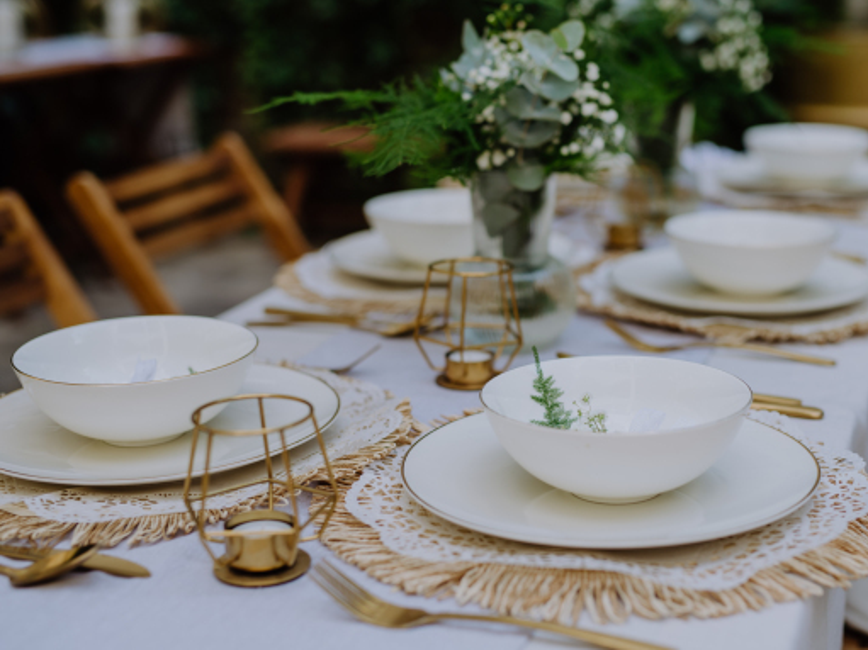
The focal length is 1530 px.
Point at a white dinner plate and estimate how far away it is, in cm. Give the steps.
Pixel: (580, 523)
Opposite edges: (406, 486), (807, 496)
Size in the image = √((807 - 406)² + (496 - 486)²) = 401 px
True size ≈ 27.3 cm
Depth = focal length · true size / size in the image = 1530 · 27.3 / 401 = 104.2 cm
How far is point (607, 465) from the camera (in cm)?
98.9
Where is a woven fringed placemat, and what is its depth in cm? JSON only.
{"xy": [607, 584], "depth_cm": 96.5}
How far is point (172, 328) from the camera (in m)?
1.254
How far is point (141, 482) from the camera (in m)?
1.088
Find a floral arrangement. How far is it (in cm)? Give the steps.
Pixel: (491, 107)
Opposite edges: (264, 107), (610, 94)
Size in the image = √((610 - 264)² + (107 - 94)²) = 346 px
True size ≈ 31.3 cm
Depth = focal length · true size / size in the image = 1530 · 31.3 / 346 = 138.4 cm
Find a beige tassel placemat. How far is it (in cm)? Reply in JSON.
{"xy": [617, 576], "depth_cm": 97.4}
